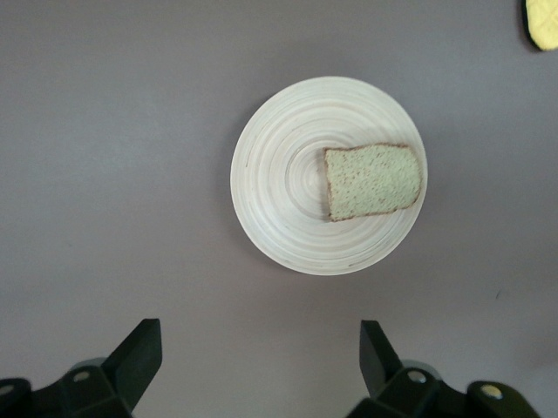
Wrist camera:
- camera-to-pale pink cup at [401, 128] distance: Pale pink cup not found
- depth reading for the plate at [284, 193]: 53.7 centimetres
